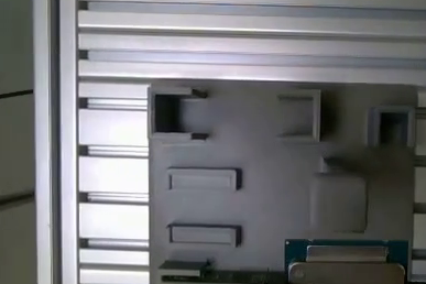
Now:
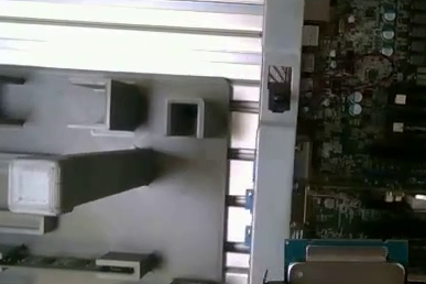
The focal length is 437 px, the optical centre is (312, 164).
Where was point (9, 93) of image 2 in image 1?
[193, 107]
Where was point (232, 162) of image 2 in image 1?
[417, 169]
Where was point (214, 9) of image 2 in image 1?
[400, 16]
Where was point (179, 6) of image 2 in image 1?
[365, 14]
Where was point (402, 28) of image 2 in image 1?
out of view
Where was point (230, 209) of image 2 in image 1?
[415, 216]
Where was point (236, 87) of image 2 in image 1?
[421, 94]
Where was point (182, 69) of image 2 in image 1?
[368, 78]
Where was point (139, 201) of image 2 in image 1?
hidden
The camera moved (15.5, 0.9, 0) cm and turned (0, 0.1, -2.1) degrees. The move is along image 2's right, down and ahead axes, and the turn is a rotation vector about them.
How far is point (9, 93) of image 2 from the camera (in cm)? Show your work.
Match in image 1: (193, 107)
Lens distortion: too large to triangulate
Estimated depth ≈ 35.5 cm
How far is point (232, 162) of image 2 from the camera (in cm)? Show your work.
Match in image 1: (417, 169)
Lens distortion: small
With the camera's turn undone = (417, 169) rotated by (0, -0.1, 2.1) degrees = (416, 173)
Disparity in x = 416 - 232 = 184 px
Pixels from centre = 416 - 312 = 104 px
Depth = (focal length × move right - pixels from centre × move ahead) / disparity = (437 × 15.5 - 104 × 0) / 184 = (6773.5 - 0) / 184 = 6773.5 / 184 = 36.8 cm
